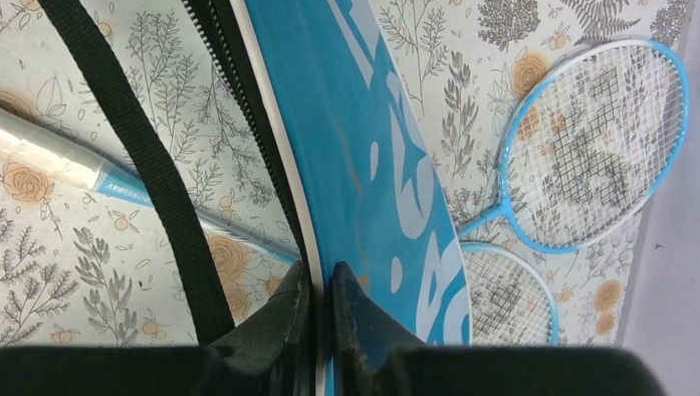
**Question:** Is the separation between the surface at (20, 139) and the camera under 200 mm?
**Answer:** No.

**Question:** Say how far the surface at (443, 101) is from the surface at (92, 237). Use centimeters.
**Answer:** 29.7 cm.

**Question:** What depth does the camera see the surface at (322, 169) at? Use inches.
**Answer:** 5.4 in.

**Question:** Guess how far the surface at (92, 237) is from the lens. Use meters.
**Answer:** 0.302 m.

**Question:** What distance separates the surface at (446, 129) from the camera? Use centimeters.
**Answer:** 38.5 cm.

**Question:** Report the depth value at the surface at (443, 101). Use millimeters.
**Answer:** 377 mm.

